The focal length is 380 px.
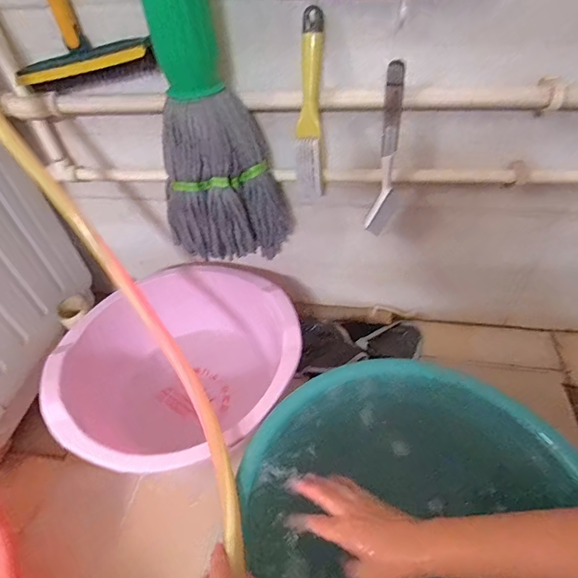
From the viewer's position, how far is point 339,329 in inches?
32.17

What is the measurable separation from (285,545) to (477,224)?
572 millimetres

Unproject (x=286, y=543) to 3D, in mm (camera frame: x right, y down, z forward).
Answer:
(-3, 283, 424)

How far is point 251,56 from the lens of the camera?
0.52 meters

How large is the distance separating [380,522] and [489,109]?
20.90 inches

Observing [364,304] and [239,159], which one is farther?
[364,304]

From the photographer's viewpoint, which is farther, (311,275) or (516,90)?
(311,275)

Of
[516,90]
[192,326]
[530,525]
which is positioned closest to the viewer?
[530,525]

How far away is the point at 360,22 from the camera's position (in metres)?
0.47

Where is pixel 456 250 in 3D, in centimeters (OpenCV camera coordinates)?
(31.7, -7.2, 72.0)

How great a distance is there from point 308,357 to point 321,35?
1.872 feet

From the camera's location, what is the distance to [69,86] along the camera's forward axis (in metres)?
0.56

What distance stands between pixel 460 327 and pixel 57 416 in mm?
759

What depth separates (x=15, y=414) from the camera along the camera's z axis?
2.039ft

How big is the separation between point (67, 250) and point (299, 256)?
453mm

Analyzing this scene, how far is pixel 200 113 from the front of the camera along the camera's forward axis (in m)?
0.47

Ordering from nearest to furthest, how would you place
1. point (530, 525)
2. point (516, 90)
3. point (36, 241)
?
1. point (530, 525)
2. point (516, 90)
3. point (36, 241)

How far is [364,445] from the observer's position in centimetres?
49.9

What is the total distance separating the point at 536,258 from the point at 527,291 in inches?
3.52

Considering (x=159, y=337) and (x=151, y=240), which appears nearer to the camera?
(x=159, y=337)

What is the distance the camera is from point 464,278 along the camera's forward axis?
765 millimetres

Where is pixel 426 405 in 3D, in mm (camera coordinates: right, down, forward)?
(187, 158, 519)

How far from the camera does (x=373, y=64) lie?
494mm
